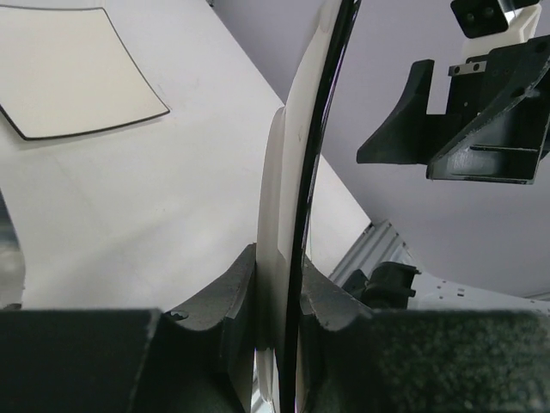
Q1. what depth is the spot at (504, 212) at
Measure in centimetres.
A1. About 68.7 centimeters from the camera.

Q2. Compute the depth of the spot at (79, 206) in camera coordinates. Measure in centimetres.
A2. About 42.8 centimeters.

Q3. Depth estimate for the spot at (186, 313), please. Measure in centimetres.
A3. Depth: 7.5 centimeters.

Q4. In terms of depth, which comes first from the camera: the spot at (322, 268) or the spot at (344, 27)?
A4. The spot at (344, 27) is closer.

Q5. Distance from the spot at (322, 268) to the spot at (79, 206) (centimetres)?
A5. Looks like 42.0 centimeters.

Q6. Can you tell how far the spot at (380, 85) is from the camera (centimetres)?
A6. 72.2 centimeters or so.

